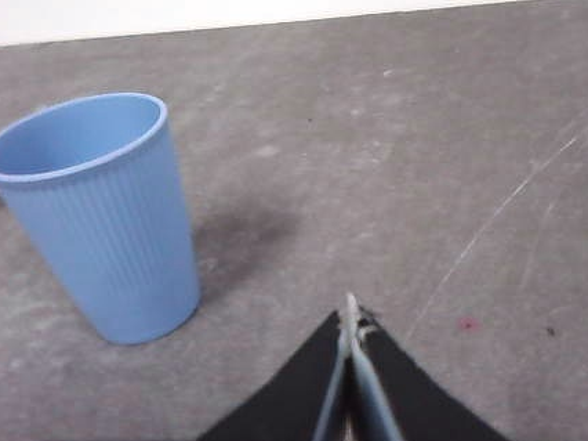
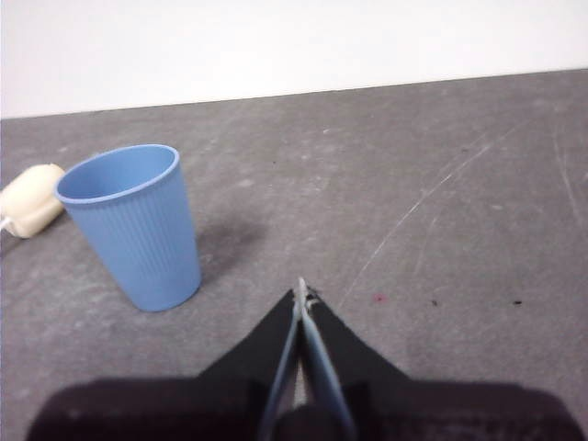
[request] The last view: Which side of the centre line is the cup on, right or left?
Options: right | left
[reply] left
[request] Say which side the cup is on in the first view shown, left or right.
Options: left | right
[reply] left
